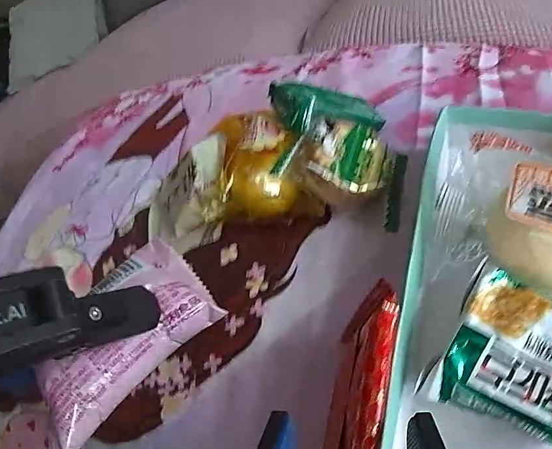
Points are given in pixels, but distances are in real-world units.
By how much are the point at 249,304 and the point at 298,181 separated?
72 millimetres

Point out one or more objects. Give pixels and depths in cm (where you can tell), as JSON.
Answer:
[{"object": "green-and-white packet", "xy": [524, 373], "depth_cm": 11.8}, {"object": "long red packet", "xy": [356, 445]}, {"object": "teal-rimmed white tray", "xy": [409, 314]}, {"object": "round pastry", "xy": [543, 241], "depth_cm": 13.9}, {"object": "green biscuit pack", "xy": [340, 143], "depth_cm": 22.1}]

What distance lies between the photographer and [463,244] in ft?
0.533

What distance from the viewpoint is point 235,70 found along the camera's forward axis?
1.410ft

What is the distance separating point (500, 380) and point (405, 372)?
40mm

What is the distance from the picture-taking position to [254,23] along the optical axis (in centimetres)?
57.9

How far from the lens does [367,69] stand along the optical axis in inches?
13.46

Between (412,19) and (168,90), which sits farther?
(168,90)

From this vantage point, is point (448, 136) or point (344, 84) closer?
point (448, 136)

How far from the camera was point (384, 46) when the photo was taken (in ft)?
1.216

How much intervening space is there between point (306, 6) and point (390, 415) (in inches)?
25.49

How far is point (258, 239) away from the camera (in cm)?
24.8

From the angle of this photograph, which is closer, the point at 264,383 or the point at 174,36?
the point at 264,383

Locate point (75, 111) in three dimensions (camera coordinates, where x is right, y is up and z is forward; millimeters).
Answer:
(-367, 221, 657)

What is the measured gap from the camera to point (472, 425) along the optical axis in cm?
13.4

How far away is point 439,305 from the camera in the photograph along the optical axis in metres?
0.159

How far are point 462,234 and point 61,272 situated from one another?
154 mm

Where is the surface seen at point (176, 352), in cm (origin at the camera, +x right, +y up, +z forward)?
(-5.9, -7.0, 21.9)
